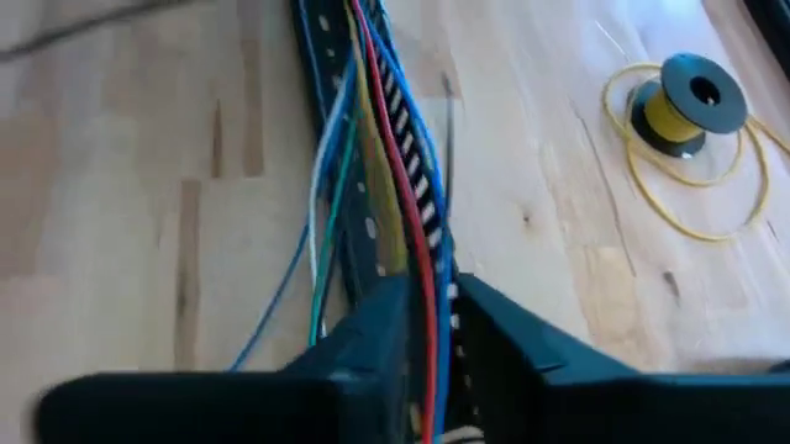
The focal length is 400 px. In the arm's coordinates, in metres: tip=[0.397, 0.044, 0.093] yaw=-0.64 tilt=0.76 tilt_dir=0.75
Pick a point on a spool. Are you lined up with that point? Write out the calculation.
Spool: at (693, 105)
Spot straight below the gripper: (378, 335)
Gap right in the image ~ 0.204 m
Gap up in the image ~ 0.151 m
Image right, in the arm's axes = (cos(yaw), sin(yaw)) = (cos(-0.64), sin(-0.64)) = (0.802, -0.597)
Image up, in the arm's axes = (-sin(yaw), cos(yaw)) = (0.597, 0.802)
Move = gap right * image right + gap up * image up = 0.204 * (0.802, -0.597) + 0.151 * (0.597, 0.802) = (0.254, -0.001) m
Target = tip + move = (0.397, 0.044) + (0.254, -0.001) = (0.651, 0.043) m
Length of the move = sqrt(0.254**2 + (-0.001)**2) = 0.254 m
Lined up (within 0.02 m)? 0.254 >= 0.02, so no
